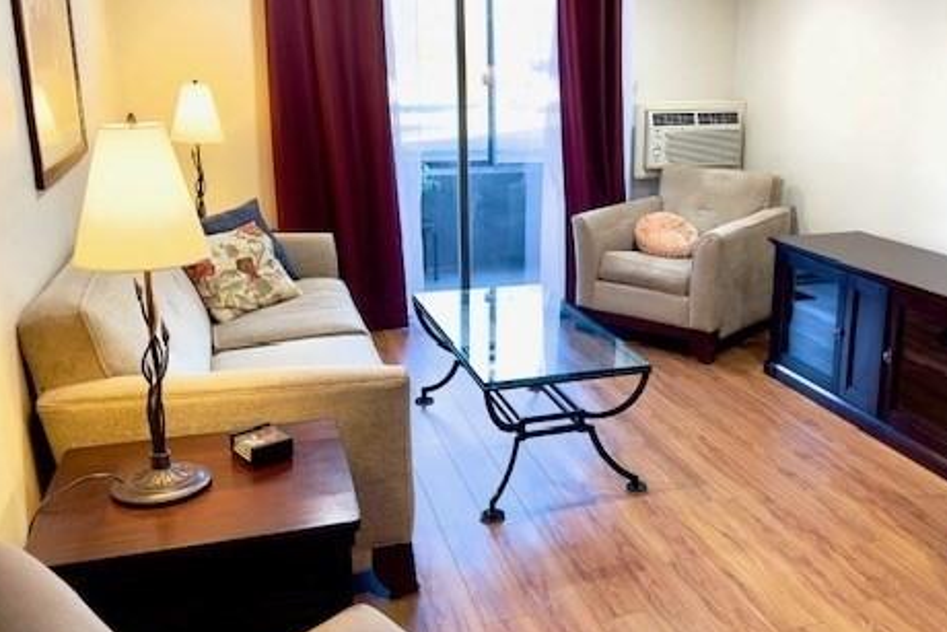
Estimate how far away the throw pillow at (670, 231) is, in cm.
473.8
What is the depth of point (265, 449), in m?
2.088
